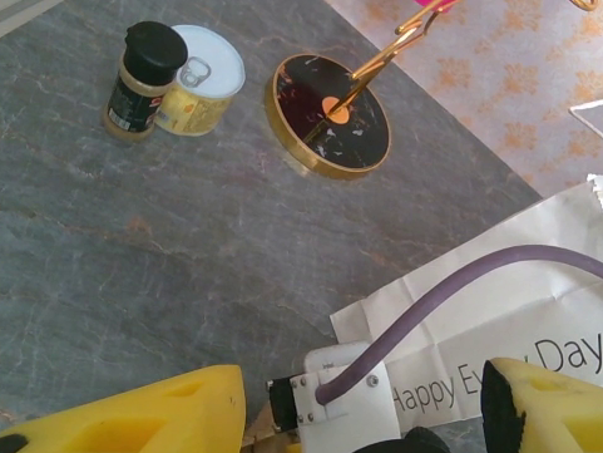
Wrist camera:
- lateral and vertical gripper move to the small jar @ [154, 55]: 144 mm to the left, 17 mm up.
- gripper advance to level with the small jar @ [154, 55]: 276 mm.
